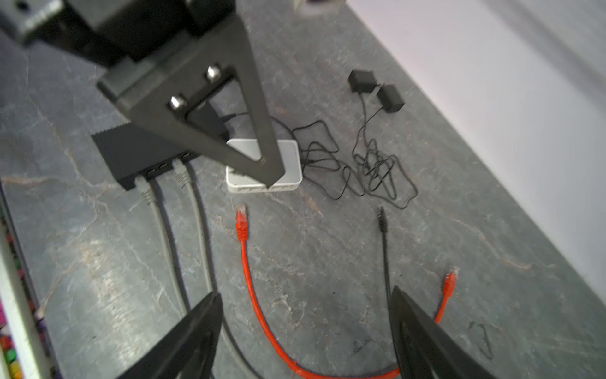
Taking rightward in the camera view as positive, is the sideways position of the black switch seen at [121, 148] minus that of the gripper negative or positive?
negative

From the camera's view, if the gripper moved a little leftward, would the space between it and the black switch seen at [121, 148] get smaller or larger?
smaller

